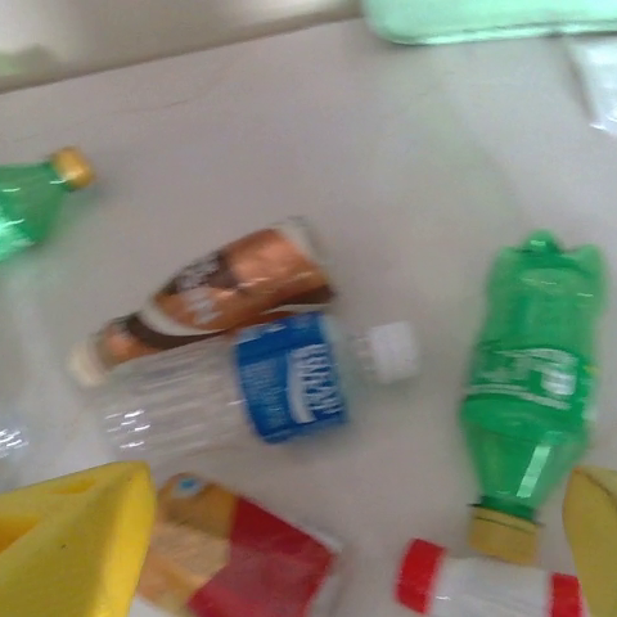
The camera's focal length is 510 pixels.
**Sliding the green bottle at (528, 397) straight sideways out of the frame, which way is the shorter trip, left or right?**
Right

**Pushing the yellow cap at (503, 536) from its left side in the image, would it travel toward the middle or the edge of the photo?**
The edge

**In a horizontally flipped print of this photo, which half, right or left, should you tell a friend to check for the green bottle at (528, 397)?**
Left

